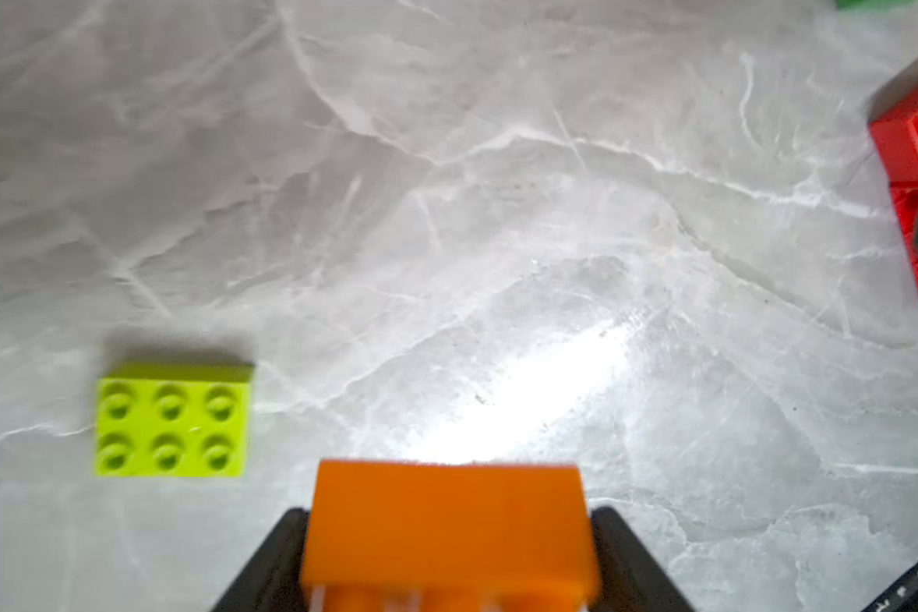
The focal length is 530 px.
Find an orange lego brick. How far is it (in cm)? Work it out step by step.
Position in the image: (449, 556)
Edges: (302, 564), (597, 566)
Apparent span = √((597 − 302)² + (566 − 564)²) = 295 px
Actual span ≈ 4.5 cm
Distance from the camera = focal length × actual span ÷ apparent span = 530 × 4.5 ÷ 295 = 8.1 cm
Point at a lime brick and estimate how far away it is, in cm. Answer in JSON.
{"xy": [174, 413], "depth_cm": 18.0}
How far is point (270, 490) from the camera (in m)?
0.21
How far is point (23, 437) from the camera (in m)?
0.19
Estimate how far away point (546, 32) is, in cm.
21.8
